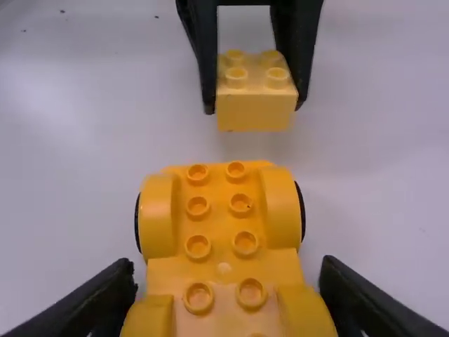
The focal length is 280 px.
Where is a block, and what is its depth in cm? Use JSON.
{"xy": [256, 105], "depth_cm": 11.0}
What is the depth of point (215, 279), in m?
0.09
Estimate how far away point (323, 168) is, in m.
0.14
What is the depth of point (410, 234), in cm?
11.7
